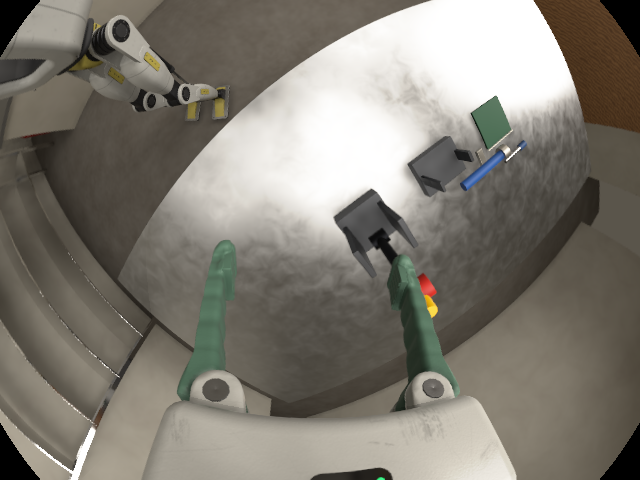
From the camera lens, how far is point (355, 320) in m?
0.694

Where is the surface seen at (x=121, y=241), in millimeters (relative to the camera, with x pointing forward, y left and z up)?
(1421, 1769, -13)

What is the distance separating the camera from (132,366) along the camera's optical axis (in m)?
1.268

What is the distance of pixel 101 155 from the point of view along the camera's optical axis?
1106mm

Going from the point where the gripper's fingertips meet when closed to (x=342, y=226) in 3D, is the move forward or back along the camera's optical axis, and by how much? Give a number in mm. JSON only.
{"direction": "forward", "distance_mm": 331}

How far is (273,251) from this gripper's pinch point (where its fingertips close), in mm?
420

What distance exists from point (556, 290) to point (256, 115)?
335.6 centimetres

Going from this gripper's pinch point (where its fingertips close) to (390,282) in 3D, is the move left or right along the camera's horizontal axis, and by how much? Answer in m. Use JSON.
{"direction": "right", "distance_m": 0.062}

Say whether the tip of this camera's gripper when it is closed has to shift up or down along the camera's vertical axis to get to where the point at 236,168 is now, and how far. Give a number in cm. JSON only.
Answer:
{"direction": "up", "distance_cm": 19.1}

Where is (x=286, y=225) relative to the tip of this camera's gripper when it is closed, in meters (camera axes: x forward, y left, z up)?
(0.376, 0.080, 0.057)

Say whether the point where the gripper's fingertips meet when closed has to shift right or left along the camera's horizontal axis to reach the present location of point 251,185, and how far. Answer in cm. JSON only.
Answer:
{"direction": "left", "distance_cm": 16.1}

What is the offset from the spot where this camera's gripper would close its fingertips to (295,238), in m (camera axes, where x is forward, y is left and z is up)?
(0.391, 0.059, 0.024)

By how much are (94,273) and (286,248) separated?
2.362m

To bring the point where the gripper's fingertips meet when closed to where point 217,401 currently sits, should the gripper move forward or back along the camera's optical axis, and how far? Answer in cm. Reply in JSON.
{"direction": "back", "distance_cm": 12.5}

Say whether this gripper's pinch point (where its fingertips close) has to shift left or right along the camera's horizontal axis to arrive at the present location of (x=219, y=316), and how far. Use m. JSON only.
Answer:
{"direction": "left", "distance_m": 0.044}

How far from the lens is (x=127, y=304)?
160.8cm

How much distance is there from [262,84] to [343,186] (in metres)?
1.067

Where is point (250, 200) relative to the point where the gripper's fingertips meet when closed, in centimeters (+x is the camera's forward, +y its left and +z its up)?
(34.5, 16.6, 11.7)

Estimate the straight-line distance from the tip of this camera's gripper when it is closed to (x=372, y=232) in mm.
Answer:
366

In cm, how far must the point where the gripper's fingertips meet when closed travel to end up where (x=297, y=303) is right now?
51.1
